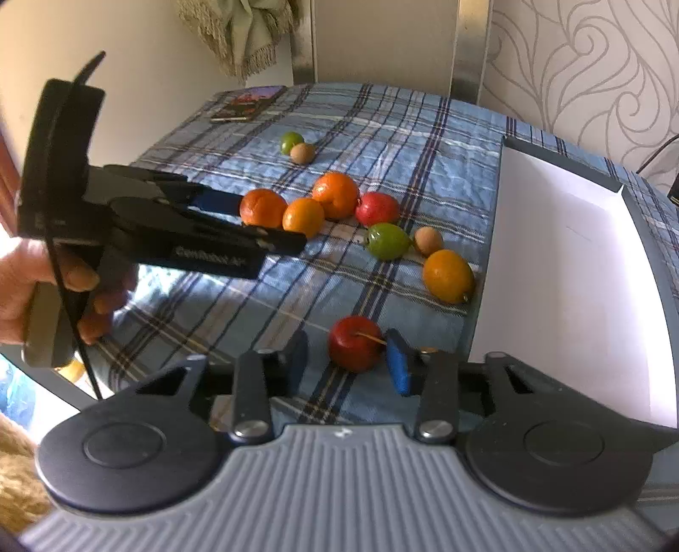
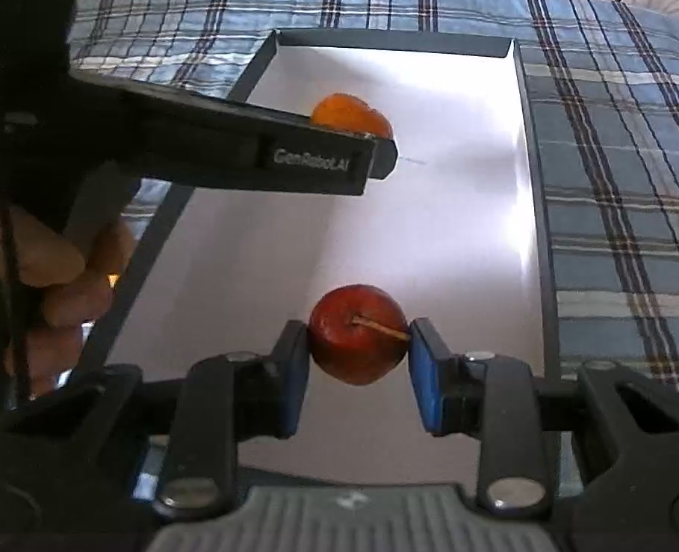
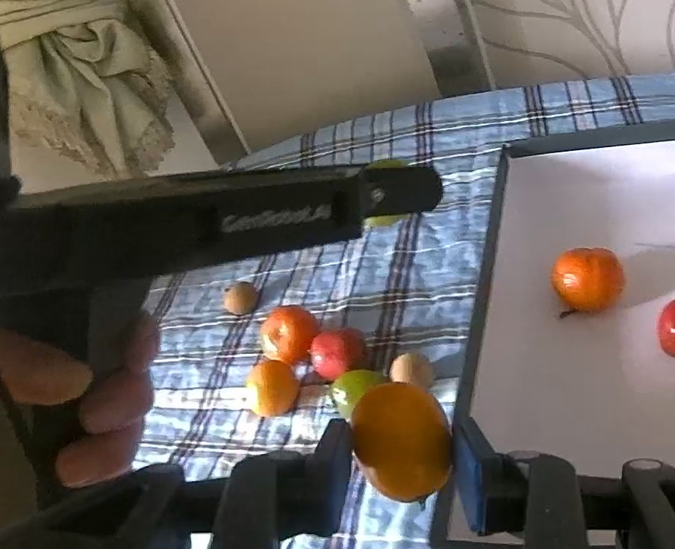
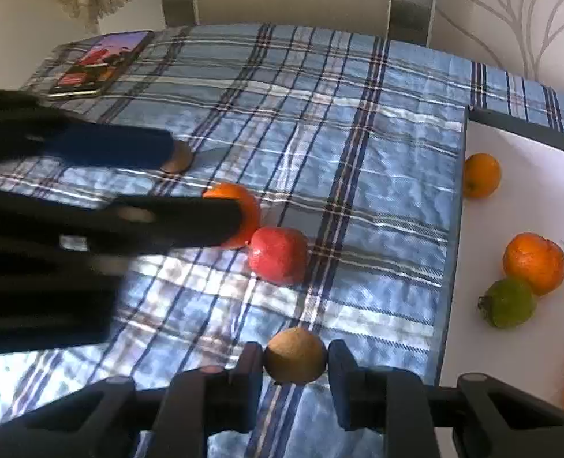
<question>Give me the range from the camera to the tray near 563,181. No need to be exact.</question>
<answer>Roughly 30 cm.</answer>
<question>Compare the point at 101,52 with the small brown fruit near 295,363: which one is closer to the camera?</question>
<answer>The small brown fruit near 295,363.</answer>
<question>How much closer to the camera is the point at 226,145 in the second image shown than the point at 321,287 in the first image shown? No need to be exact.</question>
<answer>7 cm.</answer>
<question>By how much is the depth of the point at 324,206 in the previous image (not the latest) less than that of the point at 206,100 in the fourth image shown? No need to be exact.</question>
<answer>24 cm.</answer>
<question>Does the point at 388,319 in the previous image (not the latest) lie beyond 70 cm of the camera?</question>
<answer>No.</answer>
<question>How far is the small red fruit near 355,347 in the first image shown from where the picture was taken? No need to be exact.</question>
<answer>Roughly 15 cm.</answer>
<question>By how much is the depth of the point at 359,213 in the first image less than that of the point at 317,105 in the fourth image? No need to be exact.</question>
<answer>13 cm.</answer>
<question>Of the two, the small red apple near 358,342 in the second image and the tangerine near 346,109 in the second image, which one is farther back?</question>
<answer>The tangerine.</answer>
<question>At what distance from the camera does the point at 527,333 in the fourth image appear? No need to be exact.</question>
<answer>Roughly 21 cm.</answer>
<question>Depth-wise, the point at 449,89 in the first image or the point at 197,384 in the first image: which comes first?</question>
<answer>The point at 197,384 in the first image.</answer>
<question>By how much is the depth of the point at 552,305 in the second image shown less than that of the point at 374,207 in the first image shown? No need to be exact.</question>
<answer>3 cm.</answer>
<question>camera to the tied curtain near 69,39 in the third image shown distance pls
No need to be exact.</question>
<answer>Roughly 58 cm.</answer>
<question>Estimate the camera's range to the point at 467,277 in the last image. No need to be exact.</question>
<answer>Roughly 24 cm.</answer>
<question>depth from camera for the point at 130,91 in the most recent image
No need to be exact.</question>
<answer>Roughly 41 cm.</answer>
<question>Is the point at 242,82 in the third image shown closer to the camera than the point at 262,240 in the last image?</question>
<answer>No.</answer>
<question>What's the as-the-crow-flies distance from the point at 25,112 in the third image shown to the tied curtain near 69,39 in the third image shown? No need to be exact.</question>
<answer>Roughly 11 cm.</answer>
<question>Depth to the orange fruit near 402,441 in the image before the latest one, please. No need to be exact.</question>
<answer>Roughly 12 cm.</answer>
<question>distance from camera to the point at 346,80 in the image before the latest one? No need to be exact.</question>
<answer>Roughly 64 cm.</answer>
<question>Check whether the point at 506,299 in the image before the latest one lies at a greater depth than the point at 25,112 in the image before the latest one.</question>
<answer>No.</answer>
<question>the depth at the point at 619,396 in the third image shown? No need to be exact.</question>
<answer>Roughly 24 cm.</answer>
